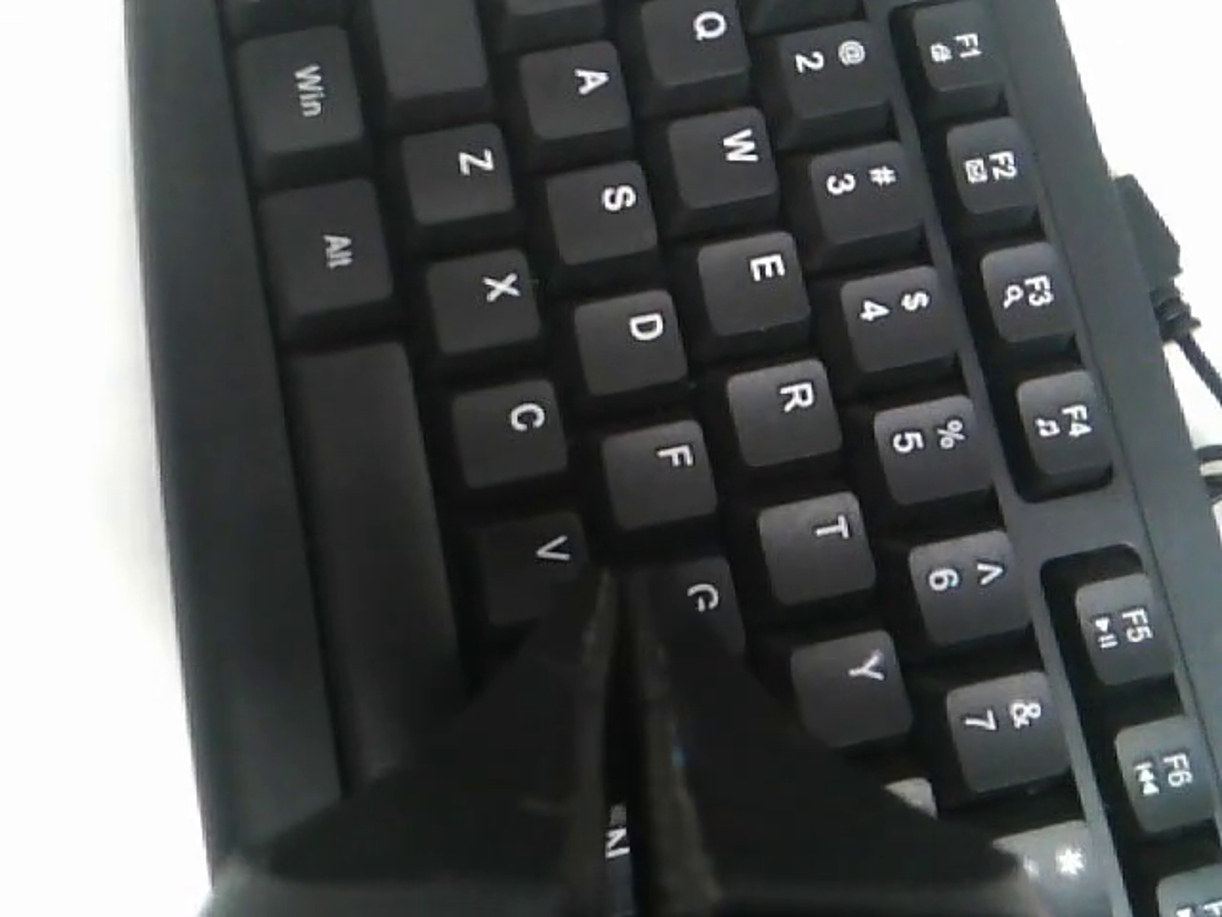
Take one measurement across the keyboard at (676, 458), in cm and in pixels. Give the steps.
True span ≈ 14.4 cm
Edges: (163, 458), (1192, 458)
Apparent span = 1192 - 163 = 1029 px
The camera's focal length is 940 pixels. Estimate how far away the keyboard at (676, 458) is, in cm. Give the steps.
Distance from the camera = focal length × true span / apparent span = 940 × 14.4 / 1029 = 13.2 cm
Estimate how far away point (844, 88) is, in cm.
13.8
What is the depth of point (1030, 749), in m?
0.124
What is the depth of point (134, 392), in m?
0.145
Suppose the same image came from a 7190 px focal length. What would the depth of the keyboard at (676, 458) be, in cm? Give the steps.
Distance from the camera = focal length × true span / apparent span = 7190 × 14.4 / 1029 = 100.6 cm
